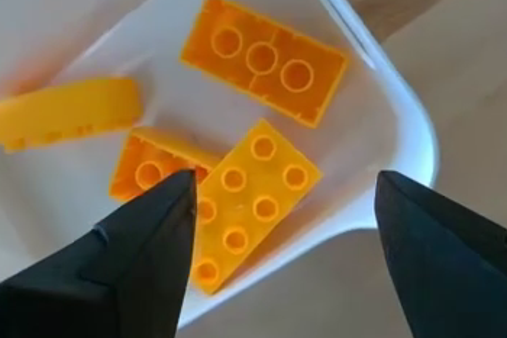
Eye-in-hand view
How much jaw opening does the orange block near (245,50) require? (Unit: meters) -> It measures about 0.030 m.
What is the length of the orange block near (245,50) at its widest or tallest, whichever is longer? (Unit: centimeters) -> My estimate is 6.3 cm.
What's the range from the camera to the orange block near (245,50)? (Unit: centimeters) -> The depth is 19.3 cm.
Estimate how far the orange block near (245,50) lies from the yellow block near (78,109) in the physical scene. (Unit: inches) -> I'd say 3.1 in.
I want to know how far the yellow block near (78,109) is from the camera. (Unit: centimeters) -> Its depth is about 20.4 cm.
